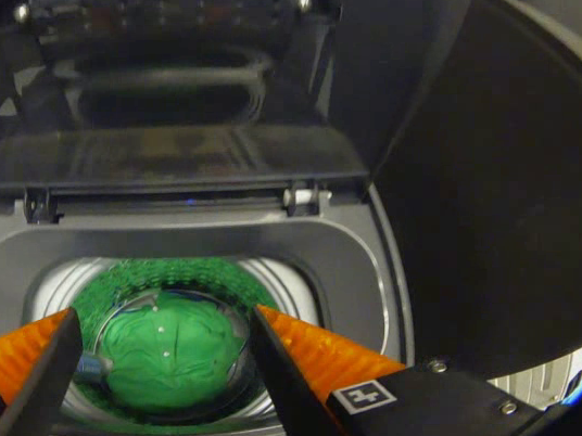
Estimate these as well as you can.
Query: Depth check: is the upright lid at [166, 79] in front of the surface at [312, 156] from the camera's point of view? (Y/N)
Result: Y.
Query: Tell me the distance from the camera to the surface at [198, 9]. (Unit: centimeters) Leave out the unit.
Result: 15
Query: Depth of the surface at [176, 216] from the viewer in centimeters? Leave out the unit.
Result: 29
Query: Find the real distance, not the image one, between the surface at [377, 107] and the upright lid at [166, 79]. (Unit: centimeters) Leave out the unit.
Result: 16
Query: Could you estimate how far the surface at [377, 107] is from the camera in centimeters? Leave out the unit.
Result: 25
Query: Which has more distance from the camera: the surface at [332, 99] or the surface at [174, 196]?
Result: surface at [174, 196]
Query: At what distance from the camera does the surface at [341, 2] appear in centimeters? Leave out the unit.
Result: 17
